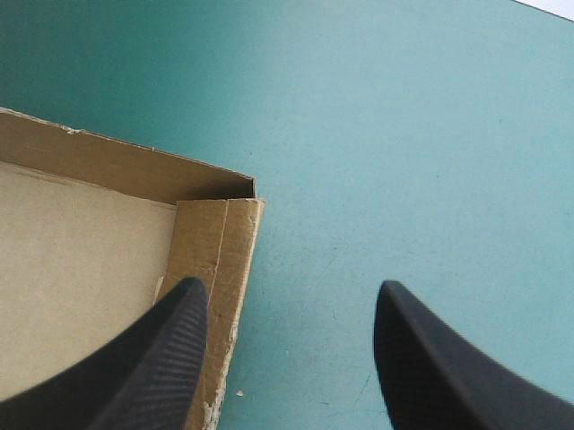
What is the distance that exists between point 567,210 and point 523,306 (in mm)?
100

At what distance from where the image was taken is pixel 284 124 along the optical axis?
0.399m

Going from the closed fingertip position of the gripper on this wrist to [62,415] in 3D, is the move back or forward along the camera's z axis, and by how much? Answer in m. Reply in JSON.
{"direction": "back", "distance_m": 0.062}

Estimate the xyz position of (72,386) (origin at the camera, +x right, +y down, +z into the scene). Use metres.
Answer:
(-0.033, 0.030, 0.070)

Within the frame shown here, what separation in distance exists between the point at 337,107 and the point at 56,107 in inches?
9.44

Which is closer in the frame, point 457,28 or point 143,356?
point 143,356

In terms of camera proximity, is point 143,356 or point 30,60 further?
point 30,60

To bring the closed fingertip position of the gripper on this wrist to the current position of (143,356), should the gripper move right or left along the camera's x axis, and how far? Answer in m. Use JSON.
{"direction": "left", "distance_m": 0.027}

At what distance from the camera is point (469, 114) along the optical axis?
1.380ft

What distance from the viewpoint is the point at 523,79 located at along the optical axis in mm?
435

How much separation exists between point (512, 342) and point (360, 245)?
149 millimetres

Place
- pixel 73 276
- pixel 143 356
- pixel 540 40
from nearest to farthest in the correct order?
pixel 143 356
pixel 73 276
pixel 540 40

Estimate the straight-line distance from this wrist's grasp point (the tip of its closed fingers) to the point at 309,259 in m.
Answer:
0.254

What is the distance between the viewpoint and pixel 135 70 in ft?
1.269

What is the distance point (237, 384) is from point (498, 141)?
1.036ft

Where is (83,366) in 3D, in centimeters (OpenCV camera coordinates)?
(-3.4, 2.9, 7.6)

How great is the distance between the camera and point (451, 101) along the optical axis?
42.2 cm

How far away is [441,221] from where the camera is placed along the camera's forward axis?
394 millimetres

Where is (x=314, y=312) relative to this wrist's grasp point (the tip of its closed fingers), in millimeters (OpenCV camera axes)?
(22, 65, 243)

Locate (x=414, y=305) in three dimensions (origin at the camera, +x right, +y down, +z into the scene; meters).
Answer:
(0.030, 0.026, 0.103)

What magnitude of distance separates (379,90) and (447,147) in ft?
0.266

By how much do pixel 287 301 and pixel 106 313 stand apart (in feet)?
0.457

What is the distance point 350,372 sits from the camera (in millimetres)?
357

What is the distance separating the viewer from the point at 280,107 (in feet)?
1.319

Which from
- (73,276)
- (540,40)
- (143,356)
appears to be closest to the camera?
(143,356)

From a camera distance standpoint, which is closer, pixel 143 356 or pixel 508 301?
pixel 143 356

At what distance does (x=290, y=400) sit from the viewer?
1.139 feet
